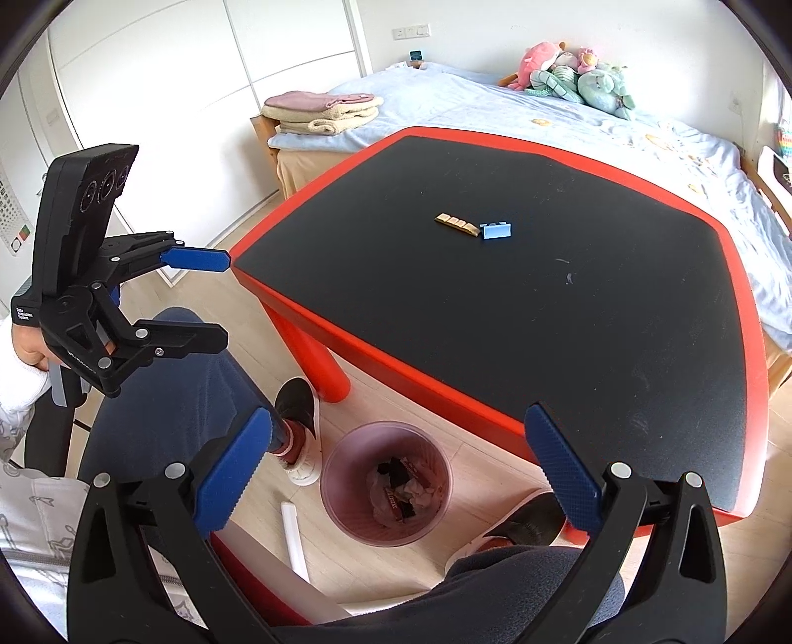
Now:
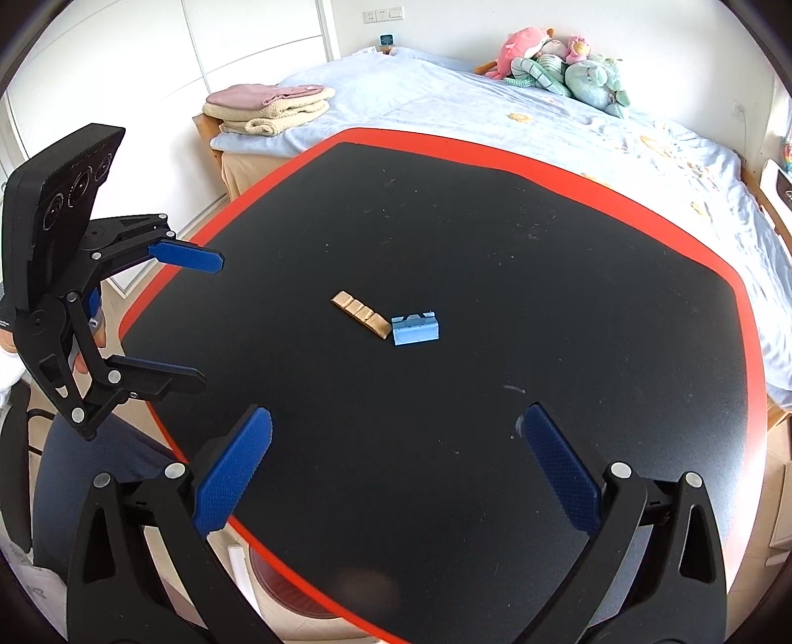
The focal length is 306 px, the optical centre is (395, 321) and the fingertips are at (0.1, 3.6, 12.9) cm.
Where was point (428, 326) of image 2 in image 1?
[505, 225]
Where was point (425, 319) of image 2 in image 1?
[500, 225]
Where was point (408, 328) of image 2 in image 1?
[493, 226]
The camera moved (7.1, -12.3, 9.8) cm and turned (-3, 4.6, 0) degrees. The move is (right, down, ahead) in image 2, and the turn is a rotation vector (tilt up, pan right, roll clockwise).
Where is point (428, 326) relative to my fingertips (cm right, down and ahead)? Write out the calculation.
In image 1: (505, 225)
Lens distortion: too large to triangulate
Estimated depth ≈ 21.1 cm
Right of the camera = (x - centre x) * depth / focal length = (428 - 395) * 21.1 / 306 = 2.3 cm
Down from the camera = (y - centre y) * depth / focal length = (326 - 321) * 21.1 / 306 = 0.3 cm
From the fingertips = (right, down, depth) - fingertips = (2.3, 0.3, 21.1) - (0.1, 3.6, 12.9) = (2.2, -3.3, 8.2) cm
Between the fingers? no
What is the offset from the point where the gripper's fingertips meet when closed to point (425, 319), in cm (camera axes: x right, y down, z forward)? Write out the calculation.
In image 1: (500, 225)
Lens distortion: too large to triangulate
Estimated depth ≈ 21.7 cm
Right of the camera = (x - centre x) * depth / focal length = (425 - 395) * 21.7 / 306 = 2.1 cm
Down from the camera = (y - centre y) * depth / focal length = (319 - 321) * 21.7 / 306 = -0.1 cm
From the fingertips = (right, down, depth) - fingertips = (2.1, -0.1, 21.7) - (0.1, 3.6, 12.9) = (2.0, -3.7, 8.8) cm
Between the fingers? no
